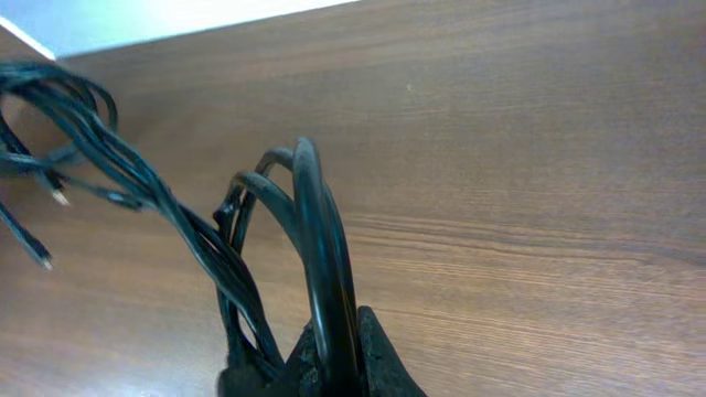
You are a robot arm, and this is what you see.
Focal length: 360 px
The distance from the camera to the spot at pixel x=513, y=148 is 0.41 meters.
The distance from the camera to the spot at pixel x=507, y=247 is 0.36 meters.
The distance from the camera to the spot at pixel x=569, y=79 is 0.42 meters.
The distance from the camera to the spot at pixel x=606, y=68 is 0.41 meters.
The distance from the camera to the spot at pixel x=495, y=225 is 0.38 meters.
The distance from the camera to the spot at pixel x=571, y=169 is 0.37 meters.
